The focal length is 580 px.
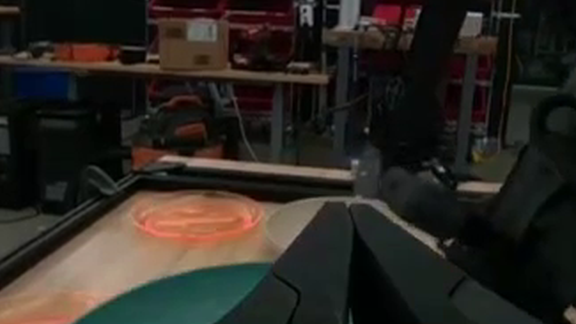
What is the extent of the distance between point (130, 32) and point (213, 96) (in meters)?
1.302

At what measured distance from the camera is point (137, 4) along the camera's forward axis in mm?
4021

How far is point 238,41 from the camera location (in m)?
3.139

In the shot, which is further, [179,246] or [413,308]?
[179,246]

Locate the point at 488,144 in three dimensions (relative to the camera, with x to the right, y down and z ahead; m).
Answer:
(1.270, -0.114, 3.599)

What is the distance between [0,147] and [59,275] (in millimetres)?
2754

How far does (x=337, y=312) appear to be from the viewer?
65 millimetres

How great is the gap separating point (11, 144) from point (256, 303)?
3.214 meters

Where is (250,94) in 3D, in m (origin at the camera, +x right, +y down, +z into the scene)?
(-0.214, -0.392, 3.323)

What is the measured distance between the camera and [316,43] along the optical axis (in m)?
2.876

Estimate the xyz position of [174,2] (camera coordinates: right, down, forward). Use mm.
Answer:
(-733, -1035, 3696)

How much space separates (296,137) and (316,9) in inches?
33.45

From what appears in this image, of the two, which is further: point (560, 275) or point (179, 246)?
point (179, 246)

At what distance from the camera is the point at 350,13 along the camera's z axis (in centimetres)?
263.2

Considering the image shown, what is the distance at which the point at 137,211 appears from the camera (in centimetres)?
73.7

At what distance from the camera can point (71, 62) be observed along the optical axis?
301.2 centimetres

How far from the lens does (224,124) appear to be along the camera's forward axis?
3059 millimetres

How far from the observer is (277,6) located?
362.6 cm

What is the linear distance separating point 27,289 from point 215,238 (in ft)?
0.671

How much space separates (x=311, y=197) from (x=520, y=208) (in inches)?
19.76

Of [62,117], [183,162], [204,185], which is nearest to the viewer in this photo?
[204,185]

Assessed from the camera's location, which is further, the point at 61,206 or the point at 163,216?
the point at 61,206

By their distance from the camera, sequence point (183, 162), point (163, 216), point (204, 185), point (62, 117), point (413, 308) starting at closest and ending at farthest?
1. point (413, 308)
2. point (163, 216)
3. point (204, 185)
4. point (183, 162)
5. point (62, 117)
